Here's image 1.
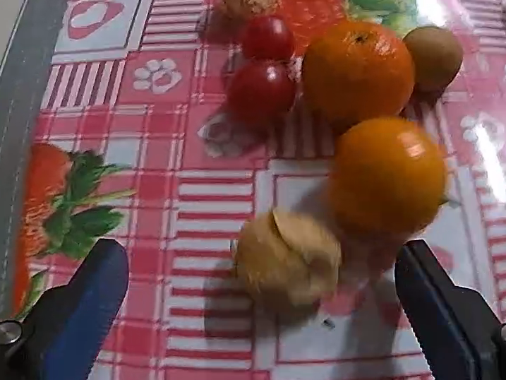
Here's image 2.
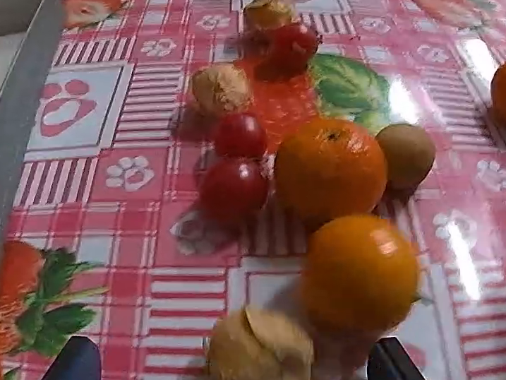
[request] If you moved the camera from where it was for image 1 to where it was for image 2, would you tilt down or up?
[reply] up
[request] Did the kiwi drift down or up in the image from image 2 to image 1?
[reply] up
